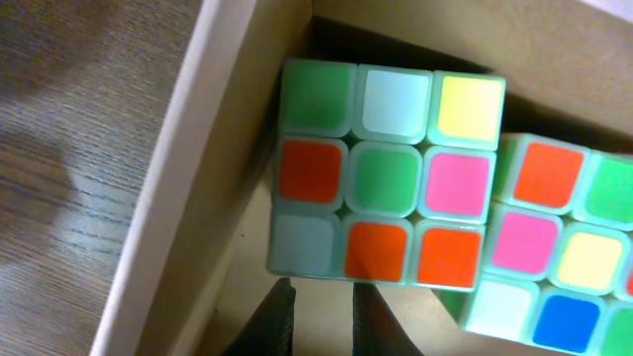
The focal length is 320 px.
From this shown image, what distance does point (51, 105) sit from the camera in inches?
5.48

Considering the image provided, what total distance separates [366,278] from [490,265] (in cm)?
3.4

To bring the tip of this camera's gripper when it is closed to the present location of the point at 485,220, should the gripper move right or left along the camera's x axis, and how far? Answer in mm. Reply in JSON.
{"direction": "right", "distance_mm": 45}

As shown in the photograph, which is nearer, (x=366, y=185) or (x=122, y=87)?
(x=366, y=185)

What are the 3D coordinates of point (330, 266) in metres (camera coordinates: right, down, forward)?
(0.005, 0.024, 0.084)

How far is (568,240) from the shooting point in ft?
0.280

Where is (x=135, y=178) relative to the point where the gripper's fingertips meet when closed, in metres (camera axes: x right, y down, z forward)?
(-0.080, -0.034, 0.049)

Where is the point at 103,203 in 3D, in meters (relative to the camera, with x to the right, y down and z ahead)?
(-0.096, 0.012, 0.145)

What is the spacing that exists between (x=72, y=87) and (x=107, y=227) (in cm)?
6.4

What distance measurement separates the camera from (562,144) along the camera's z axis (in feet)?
0.271

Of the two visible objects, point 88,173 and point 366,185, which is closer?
point 366,185

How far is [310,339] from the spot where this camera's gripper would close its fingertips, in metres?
0.071

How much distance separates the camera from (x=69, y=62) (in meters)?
0.137

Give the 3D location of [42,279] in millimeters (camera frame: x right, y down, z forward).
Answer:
(-129, 49, 150)

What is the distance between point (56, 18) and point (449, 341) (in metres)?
0.227

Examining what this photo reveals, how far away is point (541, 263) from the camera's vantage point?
0.086 meters

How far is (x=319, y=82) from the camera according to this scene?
0.262ft

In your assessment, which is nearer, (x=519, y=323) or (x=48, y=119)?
(x=519, y=323)

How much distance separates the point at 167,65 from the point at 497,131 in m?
0.128

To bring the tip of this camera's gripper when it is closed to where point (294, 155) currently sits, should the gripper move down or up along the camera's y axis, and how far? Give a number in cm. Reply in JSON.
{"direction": "up", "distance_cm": 4.0}

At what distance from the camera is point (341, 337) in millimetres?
152

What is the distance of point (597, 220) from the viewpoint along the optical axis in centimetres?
8.5

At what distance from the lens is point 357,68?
0.258 ft

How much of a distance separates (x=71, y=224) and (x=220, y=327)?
0.084 meters
